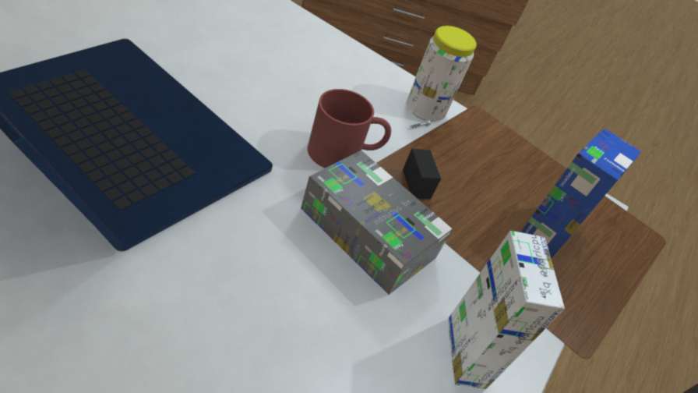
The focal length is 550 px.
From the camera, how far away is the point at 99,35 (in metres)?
0.903

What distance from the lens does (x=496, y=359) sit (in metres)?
0.578

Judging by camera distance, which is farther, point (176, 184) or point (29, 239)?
point (176, 184)

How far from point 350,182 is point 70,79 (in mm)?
441

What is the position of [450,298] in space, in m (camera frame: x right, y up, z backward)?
(0.132, -0.132, -0.708)

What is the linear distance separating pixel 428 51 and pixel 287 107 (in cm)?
24.7

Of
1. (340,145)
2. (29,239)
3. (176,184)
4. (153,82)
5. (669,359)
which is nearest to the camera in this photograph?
(29,239)

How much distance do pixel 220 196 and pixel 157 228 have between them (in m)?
0.094

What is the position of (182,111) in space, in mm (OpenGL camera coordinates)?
(-246, 126, -809)

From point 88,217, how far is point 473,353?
1.399 feet

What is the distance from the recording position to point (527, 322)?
0.525m

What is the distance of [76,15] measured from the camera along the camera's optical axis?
0.925m

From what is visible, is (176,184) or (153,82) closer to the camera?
(176,184)

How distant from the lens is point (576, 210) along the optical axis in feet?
2.431

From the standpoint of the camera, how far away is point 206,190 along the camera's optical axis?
0.716m

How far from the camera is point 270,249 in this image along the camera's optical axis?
69.1cm

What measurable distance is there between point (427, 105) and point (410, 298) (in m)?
0.375

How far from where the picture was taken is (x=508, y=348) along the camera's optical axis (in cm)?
56.1

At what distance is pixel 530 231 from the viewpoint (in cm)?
80.4

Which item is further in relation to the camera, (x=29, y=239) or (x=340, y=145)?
(x=340, y=145)

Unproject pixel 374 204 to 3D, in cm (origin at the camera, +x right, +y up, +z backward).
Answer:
(3.2, -1.0, -69.8)

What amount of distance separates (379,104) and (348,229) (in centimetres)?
34.1

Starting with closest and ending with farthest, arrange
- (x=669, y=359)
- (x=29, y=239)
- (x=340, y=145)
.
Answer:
(x=29, y=239) → (x=340, y=145) → (x=669, y=359)
